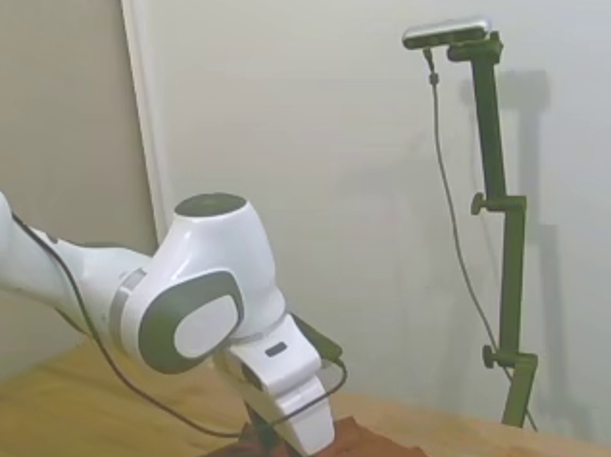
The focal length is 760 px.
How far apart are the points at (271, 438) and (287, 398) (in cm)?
18.3
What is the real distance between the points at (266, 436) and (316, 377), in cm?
17.9
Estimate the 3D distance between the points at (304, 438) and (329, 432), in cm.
2.8
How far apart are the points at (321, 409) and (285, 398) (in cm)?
3.9
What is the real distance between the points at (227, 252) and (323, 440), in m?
0.210
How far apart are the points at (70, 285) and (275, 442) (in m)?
0.327
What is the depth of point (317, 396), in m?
0.718
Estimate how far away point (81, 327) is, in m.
0.734
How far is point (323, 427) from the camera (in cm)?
72.6
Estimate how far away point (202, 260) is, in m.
0.673
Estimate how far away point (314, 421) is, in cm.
72.0
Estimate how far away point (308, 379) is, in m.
0.723
